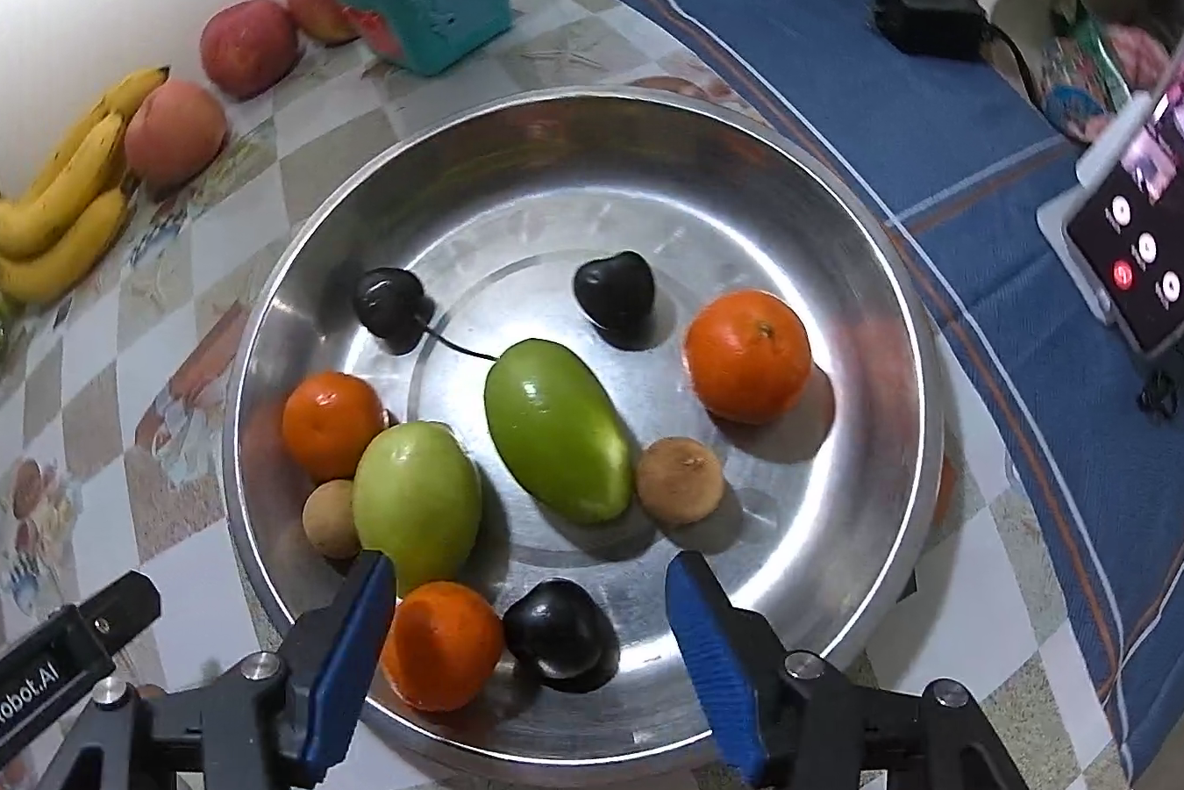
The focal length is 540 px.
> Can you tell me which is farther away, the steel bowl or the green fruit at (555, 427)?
steel bowl
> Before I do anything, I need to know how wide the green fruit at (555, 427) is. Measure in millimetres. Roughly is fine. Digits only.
33
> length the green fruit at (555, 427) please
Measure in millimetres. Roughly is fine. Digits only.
55
